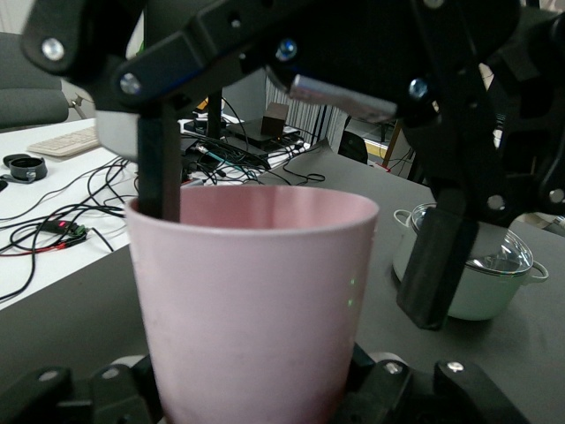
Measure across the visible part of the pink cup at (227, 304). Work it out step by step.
Real span ≈ 6.1 cm
Endpoints: (140, 304), (361, 304)
Span in the image = 361 − 140 = 221 px
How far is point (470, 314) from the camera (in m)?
0.65
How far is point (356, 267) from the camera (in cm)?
8.9
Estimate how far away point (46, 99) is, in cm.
174.9
